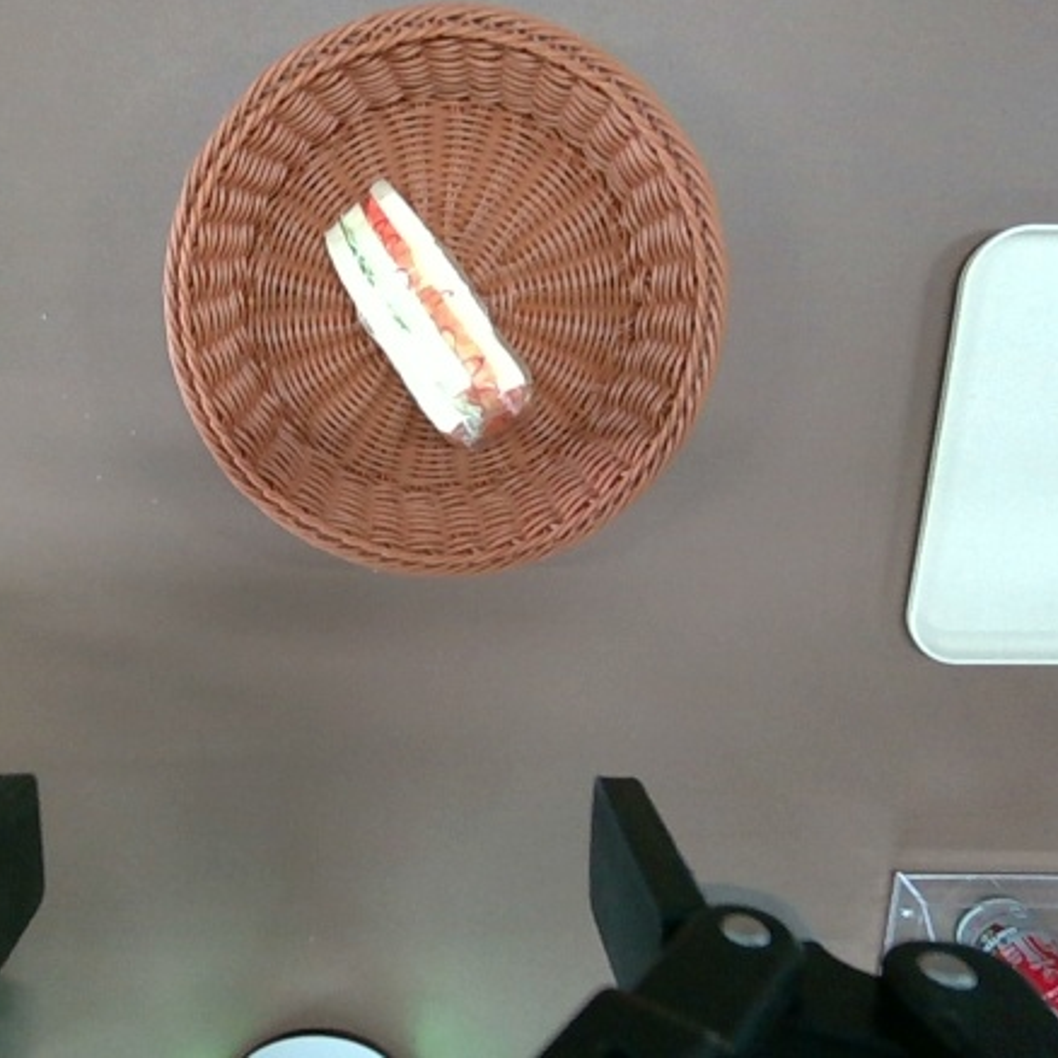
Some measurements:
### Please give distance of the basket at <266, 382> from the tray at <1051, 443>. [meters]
0.471 meters.

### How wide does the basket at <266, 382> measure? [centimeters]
29.3 centimeters.

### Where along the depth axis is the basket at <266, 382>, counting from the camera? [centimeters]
54.7 centimeters.

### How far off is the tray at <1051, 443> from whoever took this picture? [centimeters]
55.9 centimeters.

